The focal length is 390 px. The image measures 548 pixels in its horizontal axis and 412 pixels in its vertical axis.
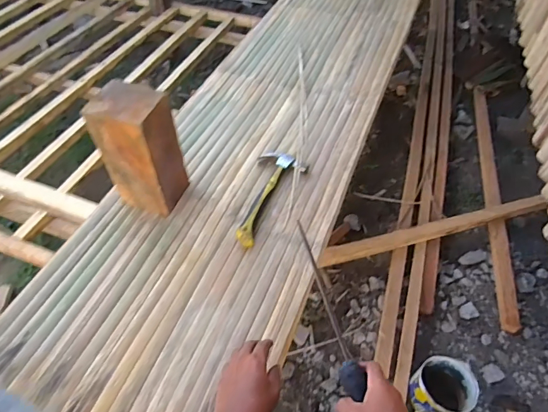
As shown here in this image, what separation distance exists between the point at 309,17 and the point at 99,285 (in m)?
1.145

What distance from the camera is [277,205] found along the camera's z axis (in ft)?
2.782

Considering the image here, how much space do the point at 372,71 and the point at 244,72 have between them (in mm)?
390

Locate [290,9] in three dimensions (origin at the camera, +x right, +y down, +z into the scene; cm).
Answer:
(6.1, -72.0, 144.5)

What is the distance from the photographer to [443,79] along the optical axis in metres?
2.564

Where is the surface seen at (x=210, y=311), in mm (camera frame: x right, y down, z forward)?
(-114, 189, 712)

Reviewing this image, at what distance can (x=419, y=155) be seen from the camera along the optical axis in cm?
211.9

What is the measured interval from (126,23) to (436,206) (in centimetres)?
209.4

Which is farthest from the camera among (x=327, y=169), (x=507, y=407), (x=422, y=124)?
(x=422, y=124)

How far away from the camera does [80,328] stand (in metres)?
0.686

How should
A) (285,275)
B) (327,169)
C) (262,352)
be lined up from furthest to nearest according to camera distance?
(327,169), (285,275), (262,352)

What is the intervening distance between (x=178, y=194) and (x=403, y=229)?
1.202m

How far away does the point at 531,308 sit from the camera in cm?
158.5

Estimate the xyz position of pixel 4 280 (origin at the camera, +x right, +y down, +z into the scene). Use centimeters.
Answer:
(-115.7, 32.1, 169.3)

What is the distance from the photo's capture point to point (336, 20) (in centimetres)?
139.5

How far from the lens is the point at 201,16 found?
2439 millimetres

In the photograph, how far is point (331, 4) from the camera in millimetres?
1459

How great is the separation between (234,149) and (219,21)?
1737 mm

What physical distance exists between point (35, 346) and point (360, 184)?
1.709 metres

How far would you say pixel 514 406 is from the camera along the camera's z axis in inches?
52.70

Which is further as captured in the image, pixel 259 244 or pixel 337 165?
pixel 337 165

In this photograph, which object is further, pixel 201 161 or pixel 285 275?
pixel 201 161

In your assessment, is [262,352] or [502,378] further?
[502,378]
